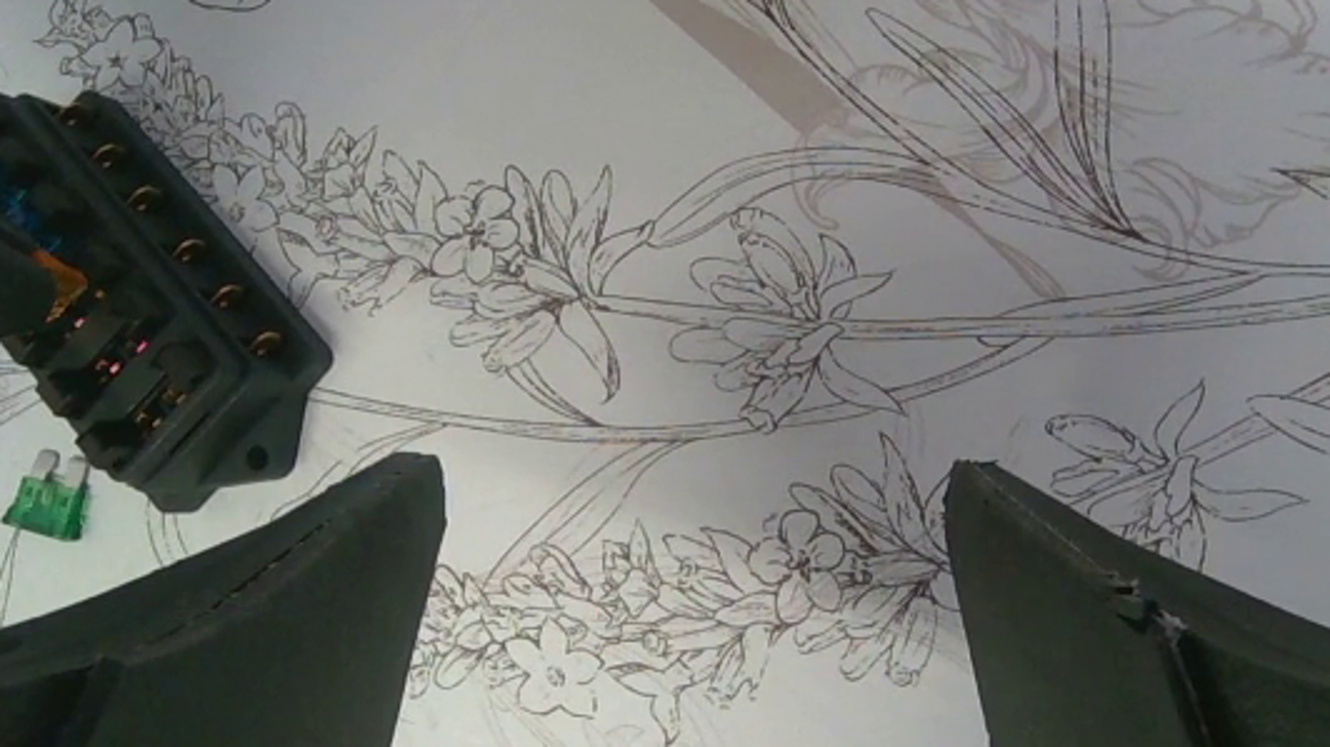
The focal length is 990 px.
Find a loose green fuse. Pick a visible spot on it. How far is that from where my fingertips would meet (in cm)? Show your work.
Where the fingertips would meet: at (670, 481), depth ~ 14.9 cm
Loose green fuse: at (51, 500), depth ~ 23.2 cm
Forward = object depth - fingertip depth = 23.2 - 14.9 = 8.3 cm
Right of the fingertips ~ -15.1 cm
Down from the fingertips ~ 1.5 cm
Total distance = sqrt(forward**2 + right**2 + down**2) = sqrt(8.3**2 + (-15.1)**2 + 1.5**2) = 17.3 cm
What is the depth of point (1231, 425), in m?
0.184
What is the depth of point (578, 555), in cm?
20.7
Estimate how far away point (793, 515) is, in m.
0.199
